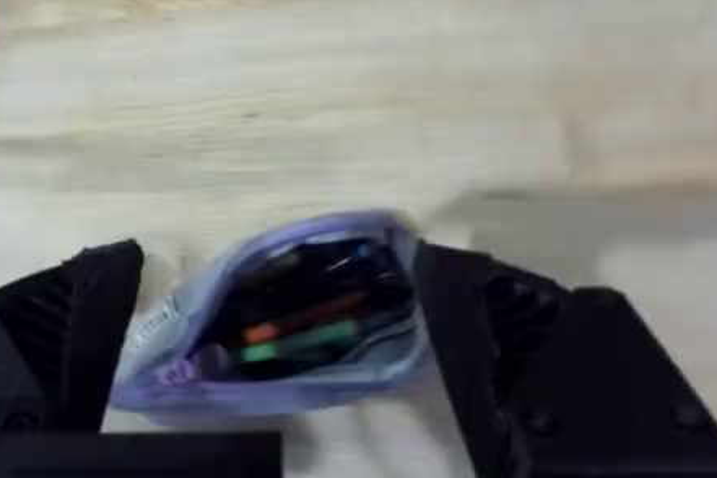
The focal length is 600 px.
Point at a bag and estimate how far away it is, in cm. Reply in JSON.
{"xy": [286, 335], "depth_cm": 35.9}
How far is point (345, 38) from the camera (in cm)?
40.0
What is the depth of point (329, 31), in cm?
40.4
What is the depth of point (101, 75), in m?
0.461
